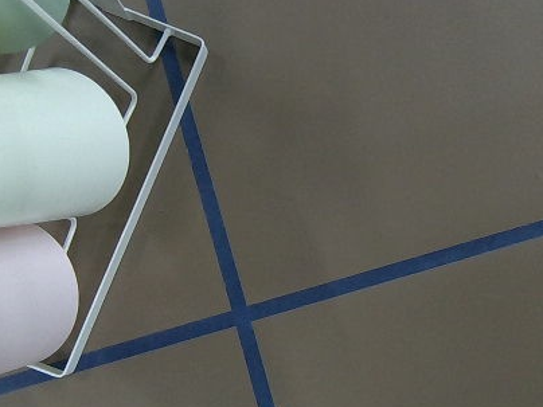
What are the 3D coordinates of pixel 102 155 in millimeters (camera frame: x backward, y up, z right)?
(-302, 22, -79)

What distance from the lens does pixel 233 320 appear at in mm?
391

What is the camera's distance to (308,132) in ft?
1.326

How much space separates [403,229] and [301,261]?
68 millimetres

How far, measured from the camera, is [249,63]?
16.27 inches

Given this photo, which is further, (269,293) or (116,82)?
(116,82)

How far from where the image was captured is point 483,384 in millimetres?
374

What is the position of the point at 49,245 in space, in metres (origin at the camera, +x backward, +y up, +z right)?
(-0.304, -0.020, -0.105)

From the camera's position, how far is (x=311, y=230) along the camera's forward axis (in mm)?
395

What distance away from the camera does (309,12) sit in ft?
1.362

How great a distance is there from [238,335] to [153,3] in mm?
223

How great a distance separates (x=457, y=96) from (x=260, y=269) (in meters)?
0.169

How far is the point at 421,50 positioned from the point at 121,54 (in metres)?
0.195

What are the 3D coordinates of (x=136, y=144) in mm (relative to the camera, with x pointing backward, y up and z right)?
(-410, 38, -86)

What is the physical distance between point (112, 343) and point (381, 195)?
0.192m

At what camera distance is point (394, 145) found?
15.70 inches

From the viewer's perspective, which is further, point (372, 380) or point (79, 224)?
point (79, 224)

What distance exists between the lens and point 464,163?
0.394 m

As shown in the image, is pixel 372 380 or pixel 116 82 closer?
pixel 372 380

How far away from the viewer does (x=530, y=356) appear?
0.374 metres

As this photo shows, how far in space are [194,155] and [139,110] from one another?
46mm
